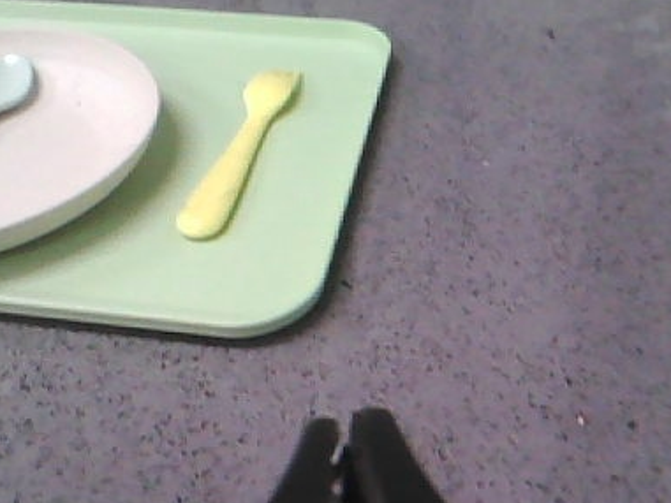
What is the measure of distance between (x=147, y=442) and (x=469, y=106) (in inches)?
10.32

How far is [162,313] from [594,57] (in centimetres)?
31.2

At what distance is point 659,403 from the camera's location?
0.304m

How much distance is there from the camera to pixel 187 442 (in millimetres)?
304

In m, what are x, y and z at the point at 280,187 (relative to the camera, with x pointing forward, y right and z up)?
(0.415, -0.026, 0.031)

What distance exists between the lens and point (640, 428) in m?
0.297

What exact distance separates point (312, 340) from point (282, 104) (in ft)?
0.594

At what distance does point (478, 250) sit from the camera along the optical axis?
1.231 feet

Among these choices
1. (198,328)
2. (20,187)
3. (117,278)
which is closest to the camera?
(198,328)

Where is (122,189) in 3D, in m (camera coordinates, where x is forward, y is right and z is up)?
(0.421, -0.103, 0.030)

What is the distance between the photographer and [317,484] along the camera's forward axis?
0.306ft

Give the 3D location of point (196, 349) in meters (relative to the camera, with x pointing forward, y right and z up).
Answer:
(0.338, -0.054, -0.038)

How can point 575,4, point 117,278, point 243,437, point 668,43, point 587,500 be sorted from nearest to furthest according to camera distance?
1. point 587,500
2. point 243,437
3. point 117,278
4. point 668,43
5. point 575,4

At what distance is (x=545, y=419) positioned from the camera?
0.302 metres

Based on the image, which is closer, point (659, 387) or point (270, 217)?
point (659, 387)

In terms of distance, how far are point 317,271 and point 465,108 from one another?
6.56 inches

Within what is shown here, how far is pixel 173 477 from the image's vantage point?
293mm

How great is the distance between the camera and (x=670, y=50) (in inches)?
20.00

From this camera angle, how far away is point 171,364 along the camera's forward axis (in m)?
0.332

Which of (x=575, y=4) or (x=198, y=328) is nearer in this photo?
(x=198, y=328)

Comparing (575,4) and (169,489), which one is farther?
(575,4)

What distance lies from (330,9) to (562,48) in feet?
0.513

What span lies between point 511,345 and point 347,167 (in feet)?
0.440
